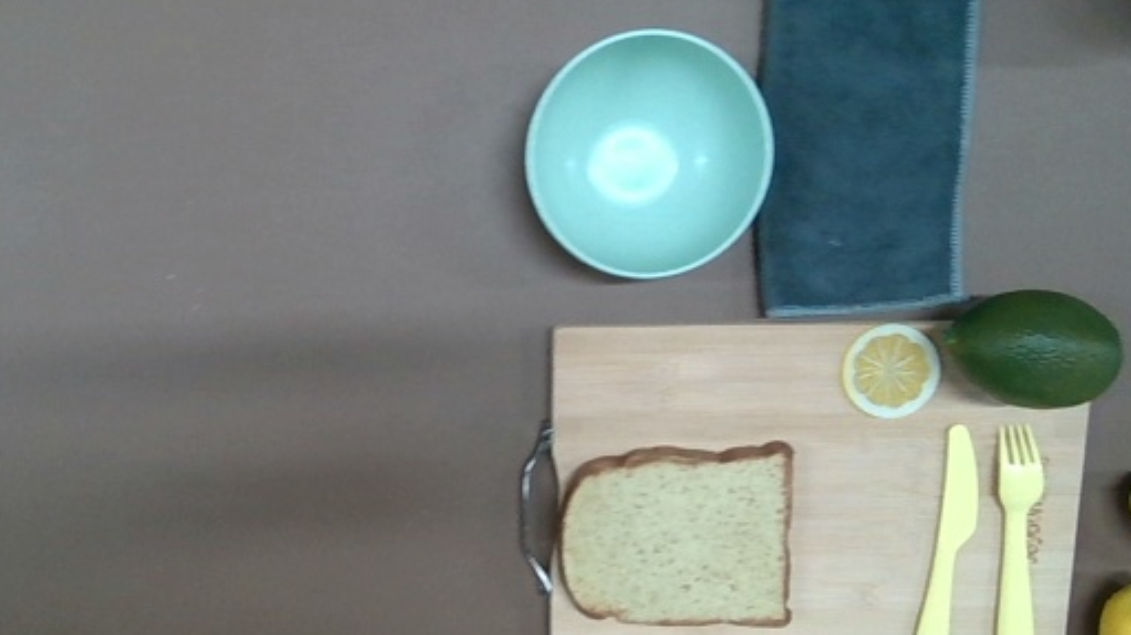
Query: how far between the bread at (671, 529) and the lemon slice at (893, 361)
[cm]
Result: Approx. 16.9cm
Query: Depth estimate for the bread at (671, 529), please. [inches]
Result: Approx. 20.8in
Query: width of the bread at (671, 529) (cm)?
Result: Approx. 14.4cm
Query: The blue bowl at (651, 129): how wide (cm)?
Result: Approx. 13.4cm
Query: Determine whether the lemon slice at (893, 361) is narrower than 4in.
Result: Yes
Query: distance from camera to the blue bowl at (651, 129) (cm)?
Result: Approx. 50.1cm
